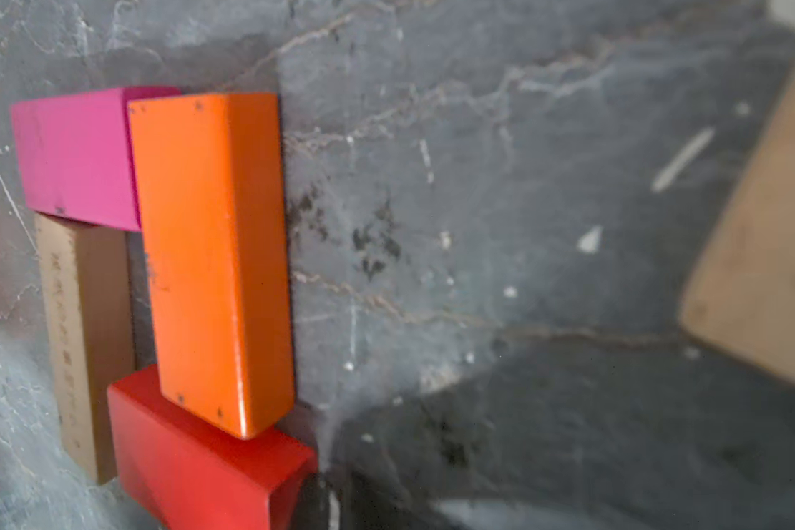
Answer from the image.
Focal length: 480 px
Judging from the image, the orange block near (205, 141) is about 6 cm long.
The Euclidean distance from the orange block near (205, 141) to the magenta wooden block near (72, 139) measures 5 cm.
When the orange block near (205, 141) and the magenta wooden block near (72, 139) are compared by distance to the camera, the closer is the orange block.
